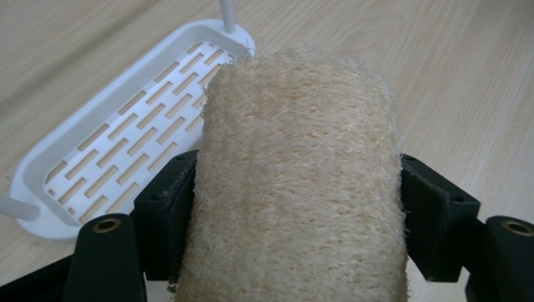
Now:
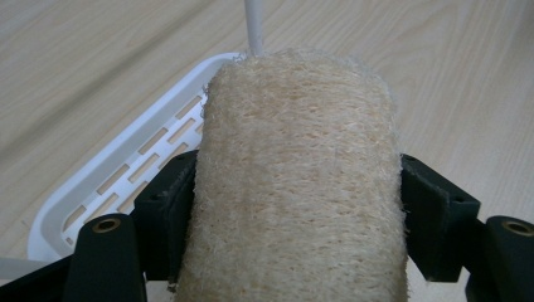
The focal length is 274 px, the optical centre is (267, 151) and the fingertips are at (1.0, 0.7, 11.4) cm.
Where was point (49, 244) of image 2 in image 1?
[32, 193]
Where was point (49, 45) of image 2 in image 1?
[32, 18]
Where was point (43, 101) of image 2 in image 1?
[26, 69]
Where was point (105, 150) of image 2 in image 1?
[84, 108]
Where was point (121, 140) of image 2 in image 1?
[100, 99]
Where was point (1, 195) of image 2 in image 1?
out of view
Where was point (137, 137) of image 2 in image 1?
[115, 98]
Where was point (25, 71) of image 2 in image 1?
[8, 42]
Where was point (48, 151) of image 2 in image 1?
[31, 114]
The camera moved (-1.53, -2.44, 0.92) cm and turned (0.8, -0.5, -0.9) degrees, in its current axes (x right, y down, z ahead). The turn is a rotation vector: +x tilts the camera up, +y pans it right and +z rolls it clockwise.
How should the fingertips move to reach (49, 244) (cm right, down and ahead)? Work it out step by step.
In image 1: (32, 193)
Lens distortion: small
Without the rotation = (32, 193) rotated by (-0.8, 0.5, 0.9) degrees = (35, 193)
Parallax in y = 193 - 244 = -51 px
Pixels from centre = 193 - 151 = 42 px
Depth = (focal length * move down - pixels from centre * move ahead) / parallax = (274 * (-2.44) - 42 * 0.92) / (-51) = (-668.56 - 38.64) / (-51) = -707.2 / (-51) = 13.9 cm
Right of the camera = (x - centre x) * depth / focal length = (49 - 267) * 13.9 / 274 = -11.1 cm
Down from the camera = (y - centre y) * depth / focal length = (244 - 151) * 13.9 / 274 = 4.7 cm
Offset = (right, down, depth) - fingertips = (-11.1, 4.7, 13.9) - (1.0, 0.7, 11.4) = (-12.1, 4.0, 2.5) cm
Is that point where the fingertips would close? no
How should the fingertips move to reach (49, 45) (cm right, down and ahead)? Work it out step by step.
In image 1: (32, 18)
Lens distortion: small
Without the rotation = (32, 18) rotated by (-0.8, 0.5, 0.9) degrees = (40, 20)
Parallax in y = 20 - 45 = -25 px
Pixels from centre = 20 - 151 = -131 px
Depth = (focal length * move down - pixels from centre * move ahead) / parallax = (274 * (-2.44) - (-131) * 0.92) / (-25) = (-668.56 - (-120.52)) / (-25) = -548.04 / (-25) = 21.9 cm
Right of the camera: about -17.6 cm
Down from the camera: about -8.5 cm
Offset = (right, down, depth) - fingertips = (-17.6, -8.5, 21.9) - (1.0, 0.7, 11.4) = (-18.6, -9.2, 10.5) cm
Is that point where the fingertips would close? no
